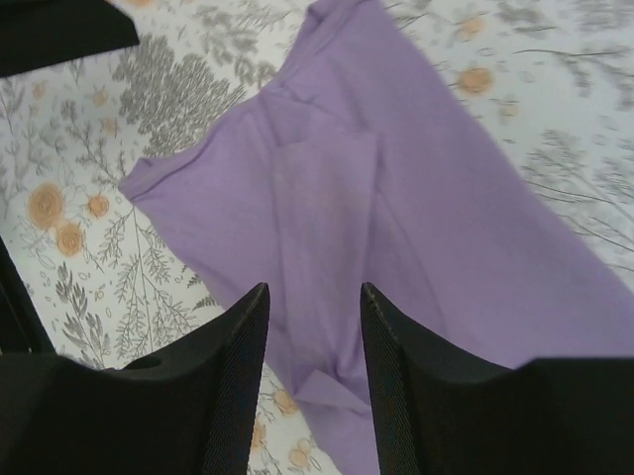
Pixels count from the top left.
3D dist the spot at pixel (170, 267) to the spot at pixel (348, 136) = 16.7 centimeters
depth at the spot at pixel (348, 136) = 27.2 centimeters
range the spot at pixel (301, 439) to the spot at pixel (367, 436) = 4.5 centimeters
